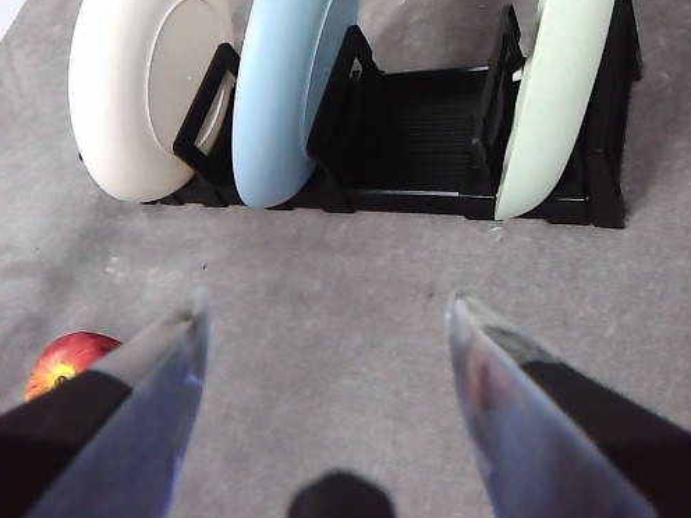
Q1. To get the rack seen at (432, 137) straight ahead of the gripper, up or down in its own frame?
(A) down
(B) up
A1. (A) down

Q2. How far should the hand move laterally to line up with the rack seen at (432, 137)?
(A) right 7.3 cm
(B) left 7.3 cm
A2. (A) right 7.3 cm

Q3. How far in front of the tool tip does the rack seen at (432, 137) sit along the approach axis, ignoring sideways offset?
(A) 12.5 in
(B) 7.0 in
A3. (A) 12.5 in

